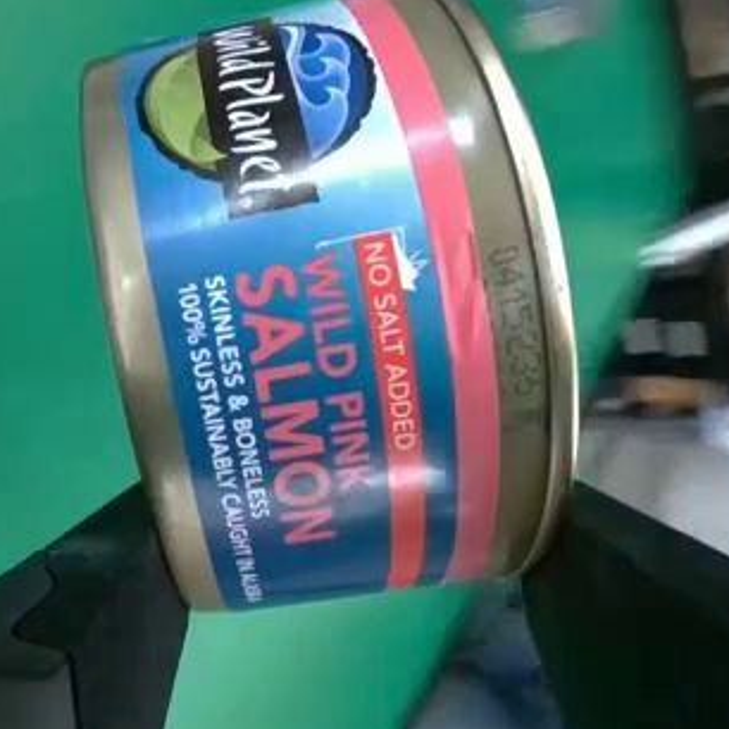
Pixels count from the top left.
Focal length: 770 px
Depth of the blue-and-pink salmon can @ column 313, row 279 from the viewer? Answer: ~0.075 m
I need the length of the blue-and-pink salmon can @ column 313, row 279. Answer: ~0.067 m
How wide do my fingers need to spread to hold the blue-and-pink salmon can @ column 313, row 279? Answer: ~0.045 m
